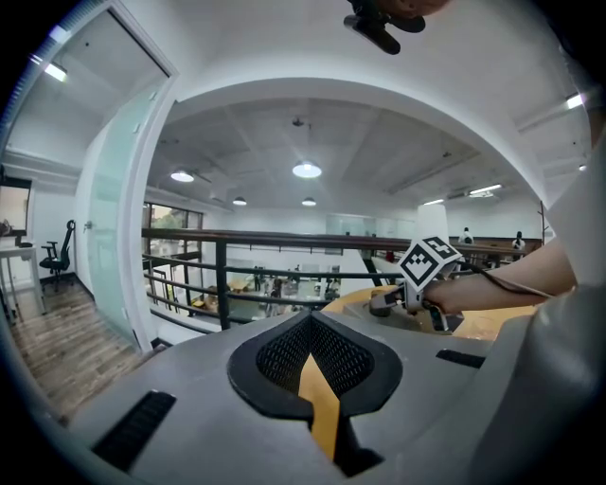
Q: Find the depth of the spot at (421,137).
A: 238.3 cm
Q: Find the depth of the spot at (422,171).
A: 373.6 cm
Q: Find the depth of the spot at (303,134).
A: 288.6 cm
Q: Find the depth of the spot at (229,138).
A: 276.8 cm
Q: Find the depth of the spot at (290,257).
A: 550.1 cm
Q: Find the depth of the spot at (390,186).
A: 511.1 cm
